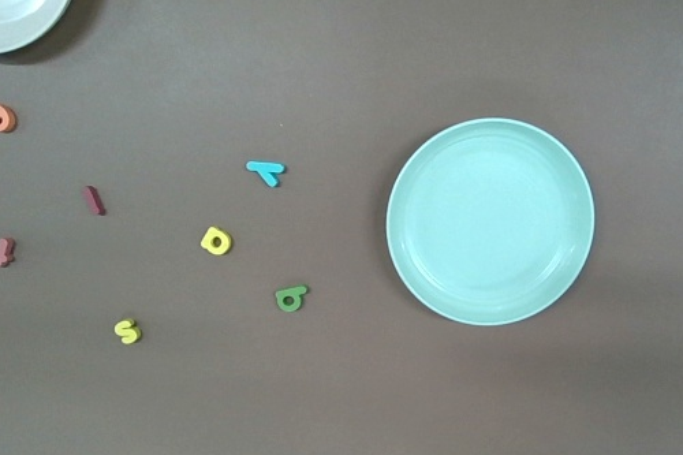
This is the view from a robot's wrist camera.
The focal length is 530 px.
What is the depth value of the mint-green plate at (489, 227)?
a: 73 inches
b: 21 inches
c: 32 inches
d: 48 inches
b
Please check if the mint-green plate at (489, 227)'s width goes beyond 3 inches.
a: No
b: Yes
b
